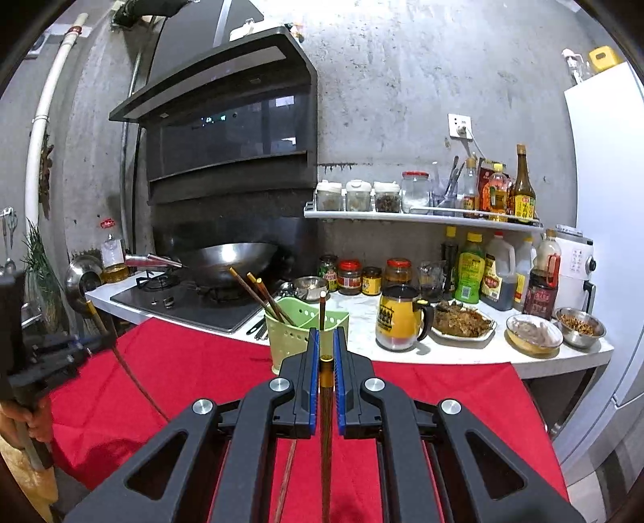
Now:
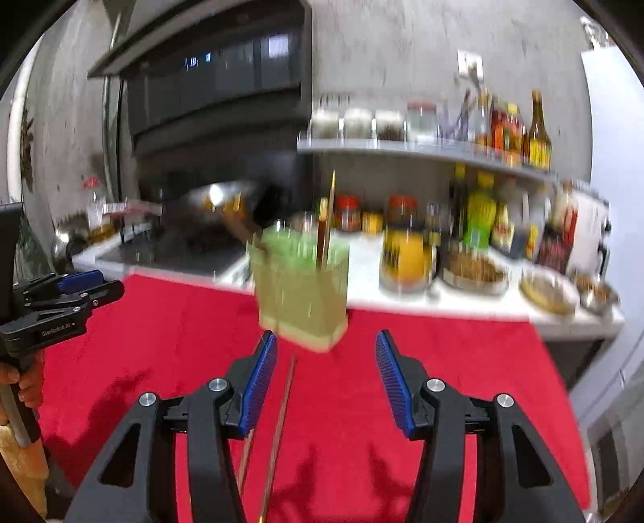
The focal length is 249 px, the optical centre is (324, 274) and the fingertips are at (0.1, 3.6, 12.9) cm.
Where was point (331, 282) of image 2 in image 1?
[332, 341]
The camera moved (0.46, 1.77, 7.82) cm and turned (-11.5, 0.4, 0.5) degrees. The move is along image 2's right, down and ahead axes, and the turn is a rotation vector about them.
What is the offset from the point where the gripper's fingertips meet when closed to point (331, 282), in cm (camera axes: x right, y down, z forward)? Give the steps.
Same point in image 1: (332, 341)
Lens distortion: small
With the camera's turn undone = (332, 341) rotated by (11.5, -0.4, -0.5) degrees = (330, 289)
Parallax in y = 289 - 282 = 7 px, too small to triangulate
Depth by eye ≈ 32.3 cm
Right of the camera = (x - centre x) * depth / focal length = (331 - 324) * 32.3 / 249 = 0.9 cm
Down from the camera = (y - centre y) * depth / focal length = (282 - 274) * 32.3 / 249 = 1.0 cm
From the fingertips = (right, down, depth) - fingertips = (0.9, 1.0, 32.3) - (0.1, 3.6, 12.9) = (0.8, -2.6, 19.4) cm
Would the fingertips close on that exact spot? no
